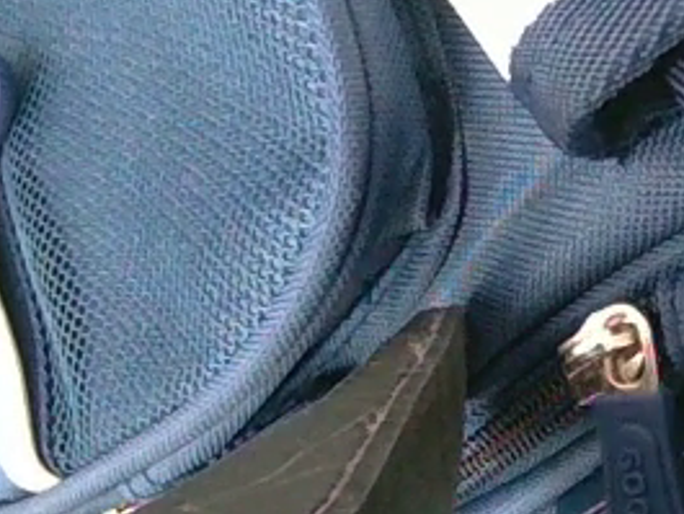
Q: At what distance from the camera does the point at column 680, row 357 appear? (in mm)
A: 122 millimeters
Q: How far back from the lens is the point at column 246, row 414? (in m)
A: 0.156 meters
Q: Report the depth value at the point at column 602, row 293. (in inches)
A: 4.9 inches
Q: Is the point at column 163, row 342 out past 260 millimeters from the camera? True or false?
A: False
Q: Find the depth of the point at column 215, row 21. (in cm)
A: 15.3 centimeters
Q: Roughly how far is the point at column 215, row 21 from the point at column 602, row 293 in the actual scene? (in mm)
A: 64 millimeters
